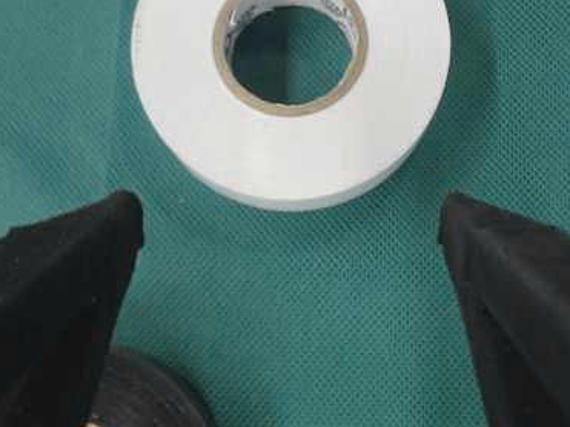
Measure the point at [217, 34] to the point at [478, 258], straight line. Give it in inches.
=> 4.9 inches.
Check whether the distance from the camera to the point at [427, 378] exceeds 6 inches.
=> Yes.
Find the depth of the point at [125, 341]. Give it in inches.
=> 9.6 inches.
Let me know the depth of the point at [478, 258]. Give it in inches.
=> 5.1 inches.
